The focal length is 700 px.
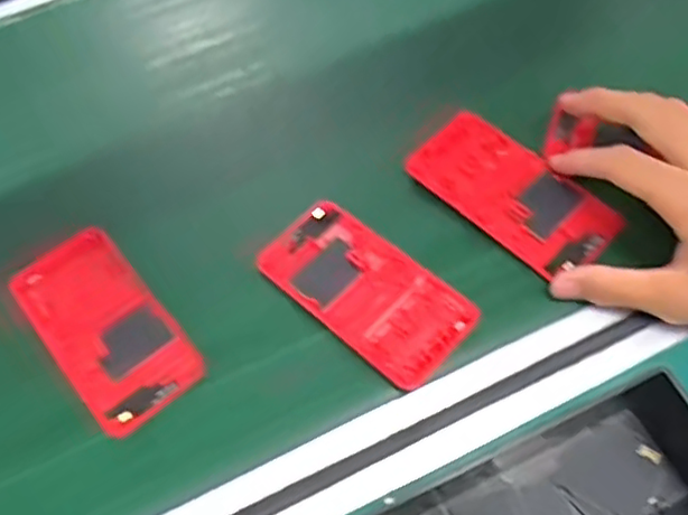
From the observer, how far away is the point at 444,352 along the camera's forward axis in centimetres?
36.7

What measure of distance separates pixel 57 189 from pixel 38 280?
20.8 cm

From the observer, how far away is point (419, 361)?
1.197 feet

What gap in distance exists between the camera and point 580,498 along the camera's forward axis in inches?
12.85

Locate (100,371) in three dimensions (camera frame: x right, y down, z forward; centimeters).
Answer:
(-13.3, 6.2, 38.0)

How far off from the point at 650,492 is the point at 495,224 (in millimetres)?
161

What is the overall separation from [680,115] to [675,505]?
0.21 m

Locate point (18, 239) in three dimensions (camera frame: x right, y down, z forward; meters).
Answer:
(-0.267, -0.015, 0.572)

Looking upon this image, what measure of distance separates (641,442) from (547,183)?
0.527 ft

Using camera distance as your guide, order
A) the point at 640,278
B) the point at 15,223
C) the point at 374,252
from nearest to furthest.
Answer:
1. the point at 640,278
2. the point at 374,252
3. the point at 15,223

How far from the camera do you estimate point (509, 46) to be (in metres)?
0.89

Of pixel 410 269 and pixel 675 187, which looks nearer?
pixel 675 187

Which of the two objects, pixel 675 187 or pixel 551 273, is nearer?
pixel 675 187

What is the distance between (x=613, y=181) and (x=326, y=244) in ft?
0.53

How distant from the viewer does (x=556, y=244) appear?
1.331ft

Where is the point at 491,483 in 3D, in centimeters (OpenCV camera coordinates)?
(7.0, 10.7, 33.2)

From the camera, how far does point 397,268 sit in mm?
396

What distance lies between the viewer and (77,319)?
397 mm

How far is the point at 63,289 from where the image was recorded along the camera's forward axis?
0.41 meters

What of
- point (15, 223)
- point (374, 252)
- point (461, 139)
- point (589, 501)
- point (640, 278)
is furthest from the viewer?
point (15, 223)

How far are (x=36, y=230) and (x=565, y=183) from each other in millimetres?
419

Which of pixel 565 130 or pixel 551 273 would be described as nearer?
pixel 551 273

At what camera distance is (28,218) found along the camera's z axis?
576 mm
